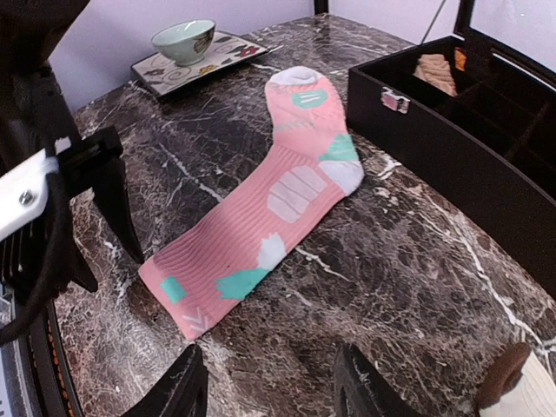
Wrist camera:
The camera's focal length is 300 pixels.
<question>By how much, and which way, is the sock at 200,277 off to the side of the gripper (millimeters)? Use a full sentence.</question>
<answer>The sideways correction needed to align the end effector with the sock at 200,277 is 57mm left.</answer>
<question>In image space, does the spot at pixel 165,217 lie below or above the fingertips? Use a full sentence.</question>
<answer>In the image, the spot at pixel 165,217 is above the fingertips.</answer>
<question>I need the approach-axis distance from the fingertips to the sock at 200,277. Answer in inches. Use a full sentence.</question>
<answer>Along the gripper's pointing direction, the sock at 200,277 lies ahead of the fingertips by 4.9in.</answer>
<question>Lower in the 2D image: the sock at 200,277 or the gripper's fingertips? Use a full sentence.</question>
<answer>The gripper's fingertips are lower in the 2D image.</answer>
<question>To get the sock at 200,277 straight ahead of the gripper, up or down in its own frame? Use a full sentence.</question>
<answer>In the gripper's own frame, pointing straight at the sock at 200,277 requires the gripper to move down.</answer>
